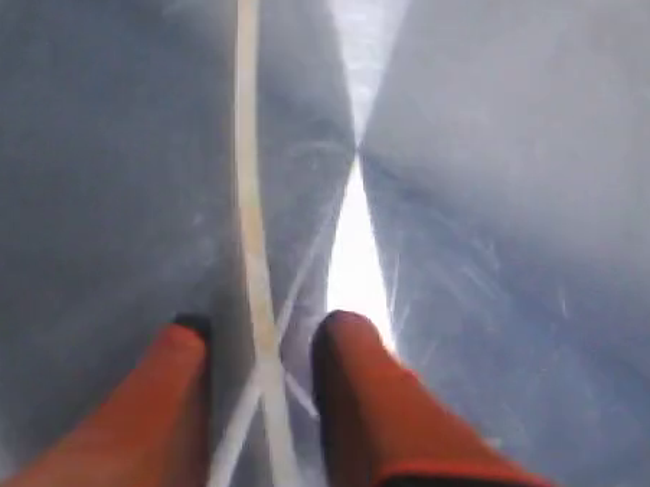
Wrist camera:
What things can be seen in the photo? two gripper fingers, a long thin strip, a shiny grey surface
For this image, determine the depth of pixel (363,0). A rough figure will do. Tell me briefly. About 0.19 meters.
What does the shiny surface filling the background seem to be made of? It seems to be made of metal.
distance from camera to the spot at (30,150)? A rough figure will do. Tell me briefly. About 0.17 meters.
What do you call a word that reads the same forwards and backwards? a palindrome
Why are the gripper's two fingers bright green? They aren't green; they're orange-red with dark parts.
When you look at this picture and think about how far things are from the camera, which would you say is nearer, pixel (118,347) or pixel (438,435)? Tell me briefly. Going with pixel (438,435).
